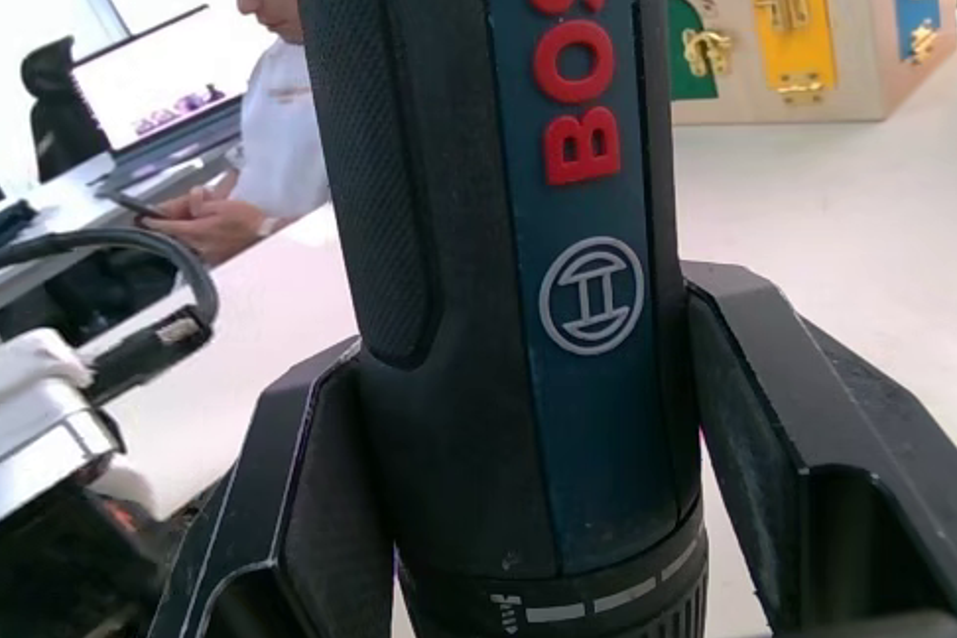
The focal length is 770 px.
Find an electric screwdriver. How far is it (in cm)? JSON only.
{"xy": [501, 158], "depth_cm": 6.5}
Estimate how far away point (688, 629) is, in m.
0.089
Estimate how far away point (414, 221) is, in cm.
6.9
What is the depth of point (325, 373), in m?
0.082
